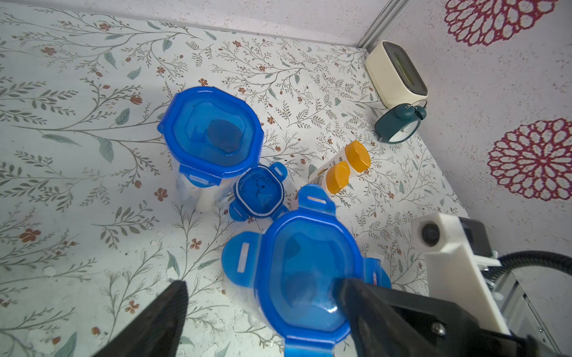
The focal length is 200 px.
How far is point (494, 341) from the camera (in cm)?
12.0
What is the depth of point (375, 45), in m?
0.690
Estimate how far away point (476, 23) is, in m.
0.498
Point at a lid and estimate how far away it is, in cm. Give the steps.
Location: (209, 127)
Opposite edges: (189, 88), (235, 176)
Size in the image = √((235 - 189)² + (176 - 88)²) = 99 px
Actual size ≈ 8.7 cm
Distance from the camera = focal length · actual size / size in the image = 200 · 8.7 / 99 = 17.6 cm
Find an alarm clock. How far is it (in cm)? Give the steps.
Location: (394, 75)
Opposite edges: (374, 86), (413, 65)
Size in the image = √((413 - 374)² + (86 - 65)²) = 44 px
Actual size ≈ 13.3 cm
Distance from the camera = focal length · actual size / size in the image = 200 · 13.3 / 44 = 60.5 cm
